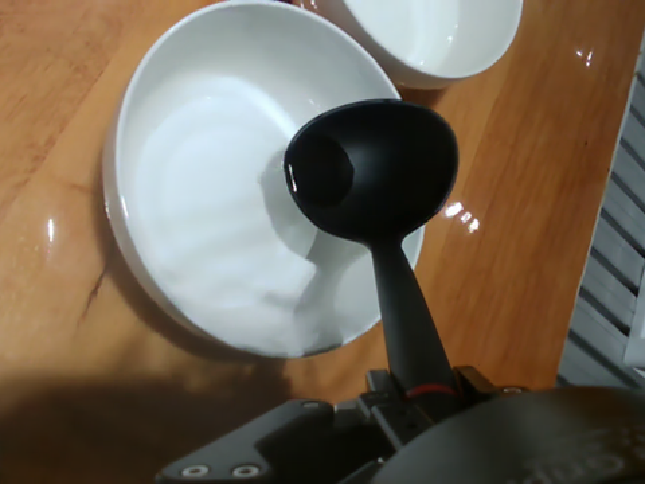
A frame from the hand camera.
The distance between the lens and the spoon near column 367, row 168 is 287 millimetres.
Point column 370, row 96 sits 362 millimetres from the camera.
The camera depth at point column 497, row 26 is 439 millimetres.
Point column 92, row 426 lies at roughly 321 millimetres from the camera.
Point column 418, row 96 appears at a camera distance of 484 millimetres.
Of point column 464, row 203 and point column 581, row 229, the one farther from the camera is point column 581, row 229.
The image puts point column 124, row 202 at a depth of 260 millimetres.
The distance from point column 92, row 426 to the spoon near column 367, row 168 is 198 millimetres.
